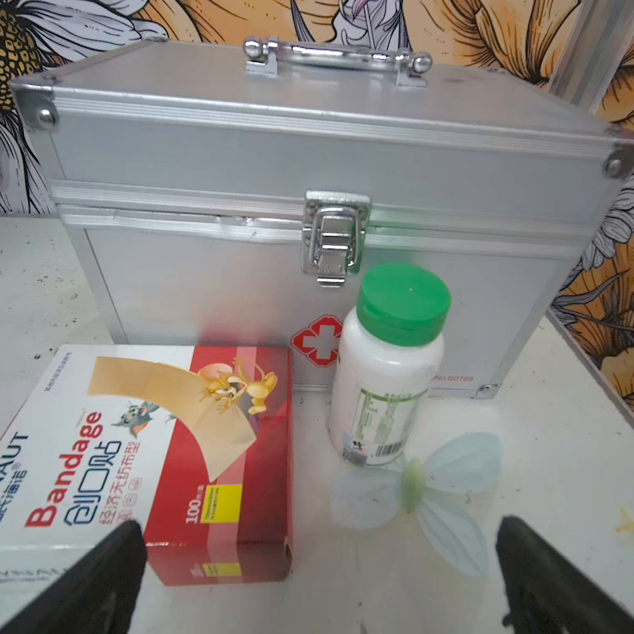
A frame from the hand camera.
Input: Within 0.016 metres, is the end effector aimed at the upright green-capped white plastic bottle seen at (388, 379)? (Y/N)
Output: N.
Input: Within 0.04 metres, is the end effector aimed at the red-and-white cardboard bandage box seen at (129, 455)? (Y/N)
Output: N.
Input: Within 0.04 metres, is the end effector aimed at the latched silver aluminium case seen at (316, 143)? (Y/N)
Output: N.
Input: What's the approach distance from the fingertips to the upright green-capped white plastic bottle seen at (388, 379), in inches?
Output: Moving straight along its axis, the tool tip reaches the level of the upright green-capped white plastic bottle seen at (388, 379) after 2.8 inches.
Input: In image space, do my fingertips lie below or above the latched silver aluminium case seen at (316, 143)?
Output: The fingertips appear below the latched silver aluminium case seen at (316, 143) in the 2D image.
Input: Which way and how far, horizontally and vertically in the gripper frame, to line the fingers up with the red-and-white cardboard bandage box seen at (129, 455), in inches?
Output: To line the gripper up with the red-and-white cardboard bandage box seen at (129, 455) in its own frame, it should move 3.4 inches to the left and 1.1 inches down.
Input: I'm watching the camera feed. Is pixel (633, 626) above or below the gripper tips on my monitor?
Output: In the image, pixel (633, 626) is below the gripper tips.
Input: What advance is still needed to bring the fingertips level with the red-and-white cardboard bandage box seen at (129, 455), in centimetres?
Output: Ignoring sideways offset, the red-and-white cardboard bandage box seen at (129, 455) is ahead of the fingertips along the gripper's axis by 5.5 centimetres.
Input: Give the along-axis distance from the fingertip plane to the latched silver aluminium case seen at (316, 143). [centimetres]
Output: The fingertips would draw even with the latched silver aluminium case seen at (316, 143) after a forward move of 9.9 centimetres.
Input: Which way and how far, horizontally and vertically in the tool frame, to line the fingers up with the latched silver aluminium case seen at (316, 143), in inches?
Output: The sideways and vertical offset from the gripper's axis to the latched silver aluminium case seen at (316, 143) is 0.1 inches to the left and 3.4 inches up.
